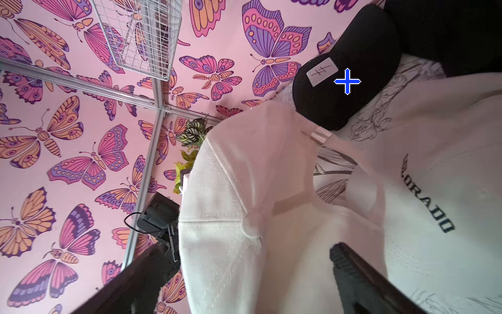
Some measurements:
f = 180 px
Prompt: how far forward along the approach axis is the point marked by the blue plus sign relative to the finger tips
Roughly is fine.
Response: The point marked by the blue plus sign: 27 cm.

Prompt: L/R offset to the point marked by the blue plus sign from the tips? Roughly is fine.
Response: 18 cm to the right.

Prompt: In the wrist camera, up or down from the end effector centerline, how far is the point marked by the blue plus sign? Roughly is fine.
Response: A correction of 6 cm up.

